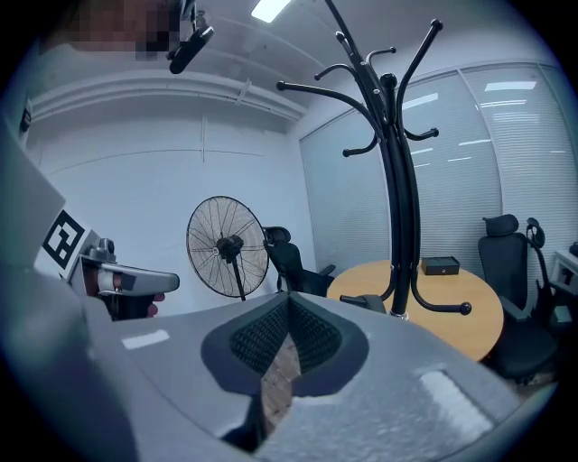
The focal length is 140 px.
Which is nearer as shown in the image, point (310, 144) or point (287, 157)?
point (310, 144)

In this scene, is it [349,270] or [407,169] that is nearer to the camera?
[407,169]

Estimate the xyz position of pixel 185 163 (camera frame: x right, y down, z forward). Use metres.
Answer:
(-1.145, -0.698, 1.210)

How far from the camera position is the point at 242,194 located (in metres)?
1.61

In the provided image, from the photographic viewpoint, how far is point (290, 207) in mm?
2007

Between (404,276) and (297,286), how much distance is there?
108.5 cm

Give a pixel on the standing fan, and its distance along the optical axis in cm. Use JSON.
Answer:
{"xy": [228, 245], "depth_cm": 94.7}

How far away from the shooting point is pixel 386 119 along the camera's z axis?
0.554 ft

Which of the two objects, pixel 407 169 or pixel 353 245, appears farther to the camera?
pixel 353 245

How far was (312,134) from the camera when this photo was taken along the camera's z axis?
1659mm

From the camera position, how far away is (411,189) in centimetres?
17.8

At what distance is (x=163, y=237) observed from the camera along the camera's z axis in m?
1.09

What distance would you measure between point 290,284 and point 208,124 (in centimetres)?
209.7

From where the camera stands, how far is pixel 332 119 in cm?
137.8

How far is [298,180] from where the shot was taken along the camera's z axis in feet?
6.49

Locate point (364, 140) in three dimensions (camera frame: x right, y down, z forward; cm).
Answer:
(78.1, -90.9, 118.4)

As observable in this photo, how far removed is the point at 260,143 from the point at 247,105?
21.87 inches
